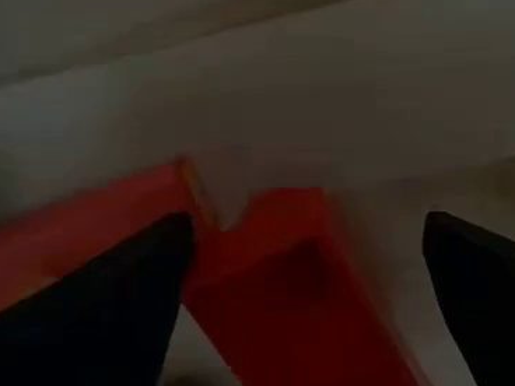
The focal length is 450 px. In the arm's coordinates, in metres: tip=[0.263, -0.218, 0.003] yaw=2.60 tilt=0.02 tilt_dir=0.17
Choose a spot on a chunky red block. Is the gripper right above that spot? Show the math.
Chunky red block: pixel (274, 297)
Spot straight below the gripper: (309, 231)
Gap right in the picture ≈ -0.008 m
Gap up in the picture ≈ -0.007 m
Picture right, in the arm's axes = (cos(yaw), sin(yaw)) = (cos(2.60), sin(2.60)) = (-0.857, 0.516)
Picture up, in the arm's axes = (-sin(yaw), cos(yaw)) = (-0.516, -0.857)
Move = gap right × picture right + gap up × picture up = -0.008 × (-0.857, 0.516) + (-0.007) × (-0.516, -0.857) = (0.010, 0.002) m
Goal = tip + move = (0.263, -0.218) + (0.010, 0.002) = (0.273, -0.216) m
Length of the move = √(0.010² + 0.002²) = 0.010 m
Lined up (within 0.02 m)? 0.010 < 0.02, so yes
